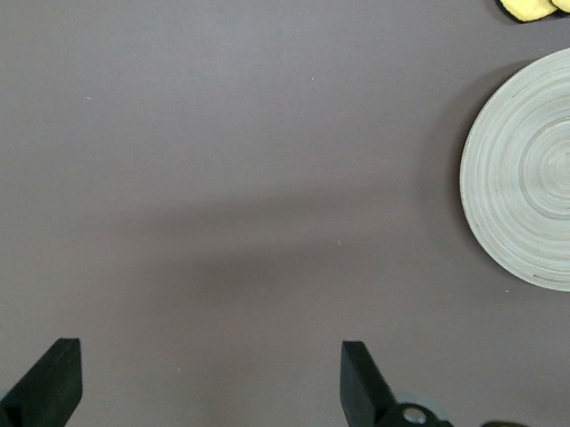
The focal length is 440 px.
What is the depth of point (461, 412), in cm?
60.9
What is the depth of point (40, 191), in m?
0.566
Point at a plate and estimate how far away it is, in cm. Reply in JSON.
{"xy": [530, 158], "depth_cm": 53.5}
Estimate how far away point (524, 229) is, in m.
0.547
